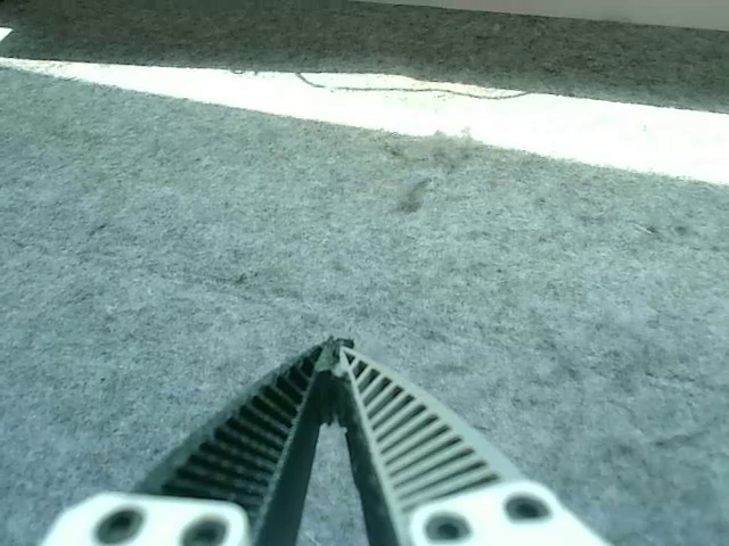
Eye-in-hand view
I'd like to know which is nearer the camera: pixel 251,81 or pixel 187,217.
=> pixel 187,217
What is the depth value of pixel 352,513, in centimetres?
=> 18.0 centimetres
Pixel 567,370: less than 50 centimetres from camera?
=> yep
